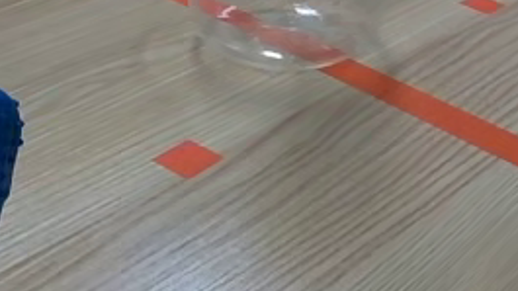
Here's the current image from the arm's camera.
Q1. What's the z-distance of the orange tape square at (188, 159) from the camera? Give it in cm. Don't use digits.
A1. thirty centimetres

